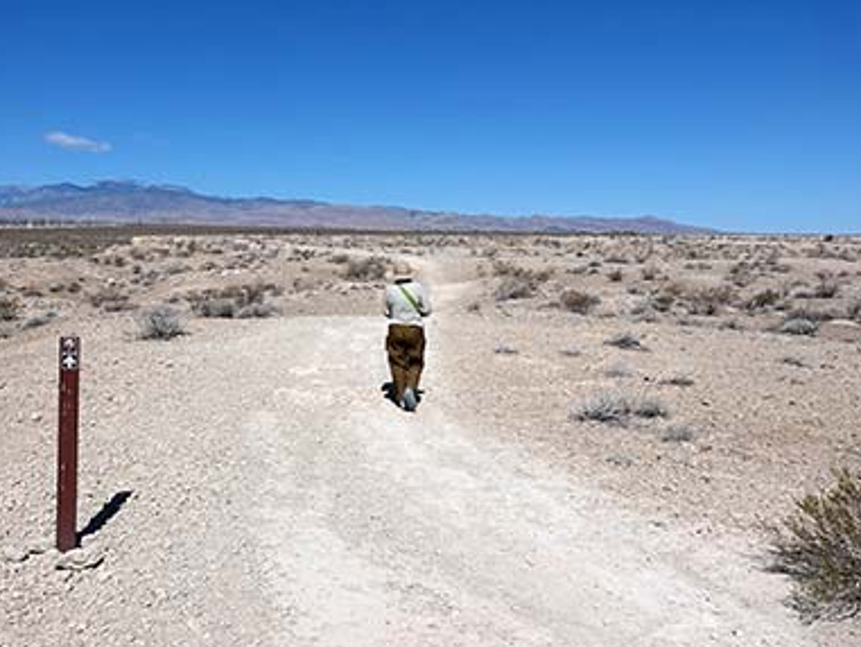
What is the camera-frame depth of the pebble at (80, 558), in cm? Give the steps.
Edge pixels: (55, 562), (105, 556)
Real size parallel to the image plane ≈ 33.2 cm
Size in pixels = sqrt((105 - 55)^2 + (562 - 556)^2) = 50 px
Focal length ≈ 860 px
Distance = focal length * real size / size in pixels = 860 * 33.2 / 50 = 571.0 cm
